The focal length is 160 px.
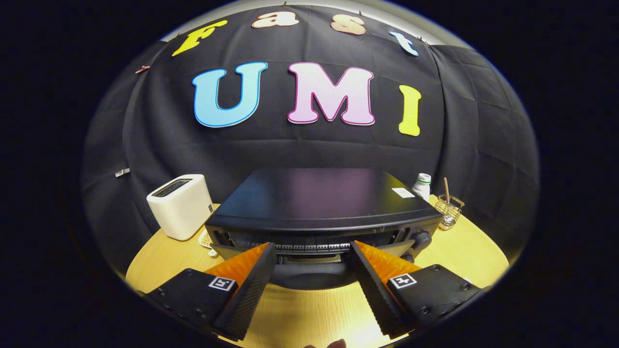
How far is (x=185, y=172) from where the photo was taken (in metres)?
0.555

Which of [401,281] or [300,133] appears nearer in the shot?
[401,281]

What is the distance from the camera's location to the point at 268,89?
49.5 cm

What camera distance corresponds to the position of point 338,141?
2.024 ft

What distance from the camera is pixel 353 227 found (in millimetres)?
167

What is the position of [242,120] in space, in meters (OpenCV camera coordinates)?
(-0.275, -0.265, 0.528)

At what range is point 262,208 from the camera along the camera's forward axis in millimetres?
204

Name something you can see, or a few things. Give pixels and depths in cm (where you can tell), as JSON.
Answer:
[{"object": "yellow wooden bench", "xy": [464, 246]}, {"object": "white toaster", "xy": [179, 205], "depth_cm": 30.7}, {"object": "white bottle", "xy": [421, 185], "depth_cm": 34.7}, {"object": "black toaster oven", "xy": [318, 205], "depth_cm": 21.6}, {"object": "small wire basket", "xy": [448, 210]}]

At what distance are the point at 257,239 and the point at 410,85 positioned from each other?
94.5cm

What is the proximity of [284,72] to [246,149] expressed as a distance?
393 millimetres

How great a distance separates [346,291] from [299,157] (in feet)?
1.767

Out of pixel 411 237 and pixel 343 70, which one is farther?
pixel 343 70

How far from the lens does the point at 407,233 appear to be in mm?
180

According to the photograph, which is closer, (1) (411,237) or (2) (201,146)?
(1) (411,237)

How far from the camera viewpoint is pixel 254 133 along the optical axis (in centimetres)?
55.6

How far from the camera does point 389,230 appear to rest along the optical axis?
6.76 inches

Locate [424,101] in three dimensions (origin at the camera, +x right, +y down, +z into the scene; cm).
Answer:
(60.9, -49.5, 60.0)

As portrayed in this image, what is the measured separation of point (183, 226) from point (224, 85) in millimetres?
603
